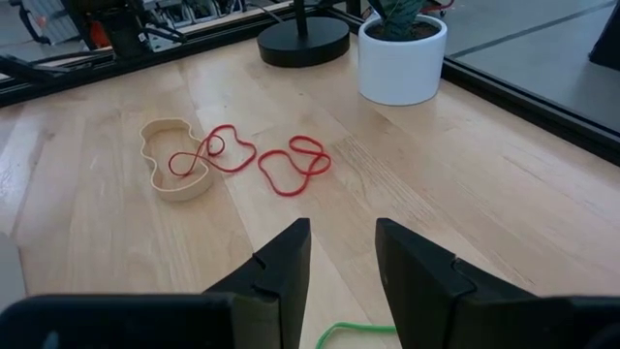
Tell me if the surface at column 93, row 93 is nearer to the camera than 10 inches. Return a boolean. False
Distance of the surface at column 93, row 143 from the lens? Roughly 38.1 centimeters.
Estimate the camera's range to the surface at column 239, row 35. Roughly 58.3 centimeters.
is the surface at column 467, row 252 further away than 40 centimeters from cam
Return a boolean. False
